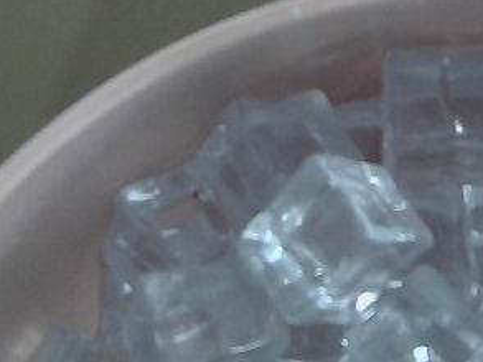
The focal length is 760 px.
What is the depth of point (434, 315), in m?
0.142
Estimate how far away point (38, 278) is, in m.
0.133
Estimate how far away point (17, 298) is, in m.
0.131
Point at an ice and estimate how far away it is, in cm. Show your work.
Pixel: (338, 231)
Opposite edges: (273, 299), (391, 179)
Size in the image = √((391 − 273)² + (299 − 179)²) = 168 px
Real size ≈ 3.0 cm
Distance from the camera = focal length × real size / size in the image = 760 × 3.0 / 168 = 13.6 cm
